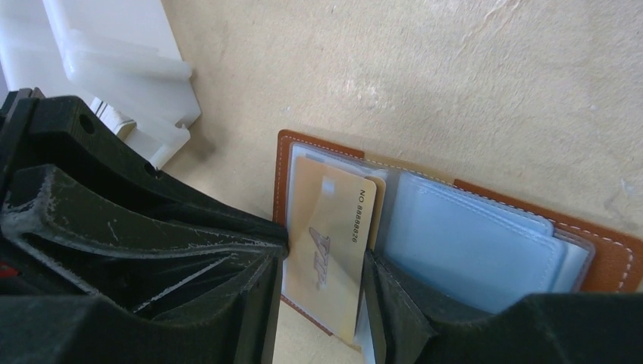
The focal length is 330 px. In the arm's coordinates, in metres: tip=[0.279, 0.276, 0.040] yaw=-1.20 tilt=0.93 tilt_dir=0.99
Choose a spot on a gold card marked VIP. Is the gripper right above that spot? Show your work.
Gold card marked VIP: at (334, 195)
Where the gripper would land: (339, 239)
Gap right in the image ≈ -0.004 m
Gap up in the image ≈ 0.021 m
Image right, in the arm's axes = (cos(yaw), sin(yaw)) = (cos(-1.20), sin(-1.20)) = (0.362, -0.932)
Image up, in the arm's axes = (-sin(yaw), cos(yaw)) = (0.932, 0.362)
Move = gap right · image right + gap up · image up = -0.004 · (0.362, -0.932) + 0.021 · (0.932, 0.362) = (0.018, 0.011) m
Target = tip + move = (0.279, 0.276) + (0.018, 0.011) = (0.297, 0.287) m
Distance to move = √(0.018² + 0.011²) = 0.021 m
Lined up (within 0.02 m)? 0.021 ≥ 0.02, so no
